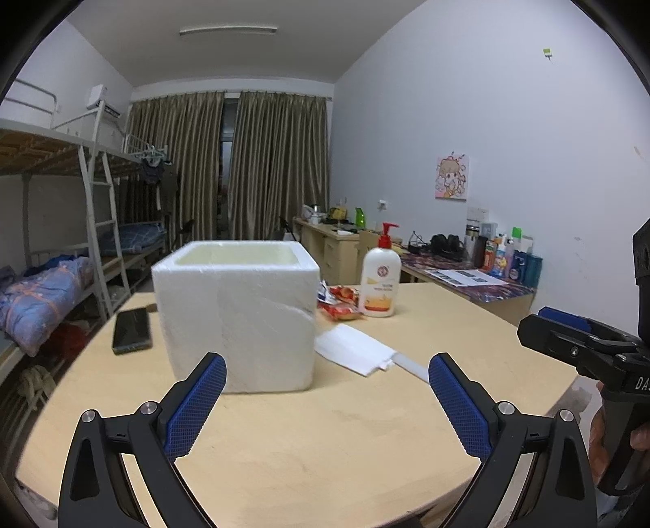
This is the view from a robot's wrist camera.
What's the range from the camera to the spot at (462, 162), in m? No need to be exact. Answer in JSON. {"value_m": 1.27}
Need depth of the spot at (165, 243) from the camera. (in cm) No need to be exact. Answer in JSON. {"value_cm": 308}
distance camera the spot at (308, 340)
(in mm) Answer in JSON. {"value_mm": 272}
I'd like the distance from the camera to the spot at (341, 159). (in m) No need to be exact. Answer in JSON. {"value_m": 3.14}
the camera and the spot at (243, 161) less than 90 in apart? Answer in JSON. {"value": false}
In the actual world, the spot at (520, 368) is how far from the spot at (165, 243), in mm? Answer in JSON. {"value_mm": 3916}
